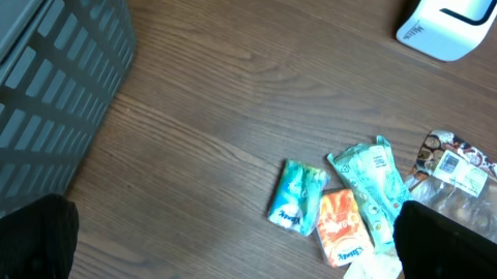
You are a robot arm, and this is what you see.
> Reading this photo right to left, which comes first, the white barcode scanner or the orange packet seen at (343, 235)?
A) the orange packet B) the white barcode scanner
B
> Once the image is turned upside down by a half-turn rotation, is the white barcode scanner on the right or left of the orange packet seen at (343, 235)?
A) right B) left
B
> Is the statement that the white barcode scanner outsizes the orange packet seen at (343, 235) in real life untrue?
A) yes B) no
B
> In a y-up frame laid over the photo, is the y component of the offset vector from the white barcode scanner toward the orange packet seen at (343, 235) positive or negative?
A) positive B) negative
B
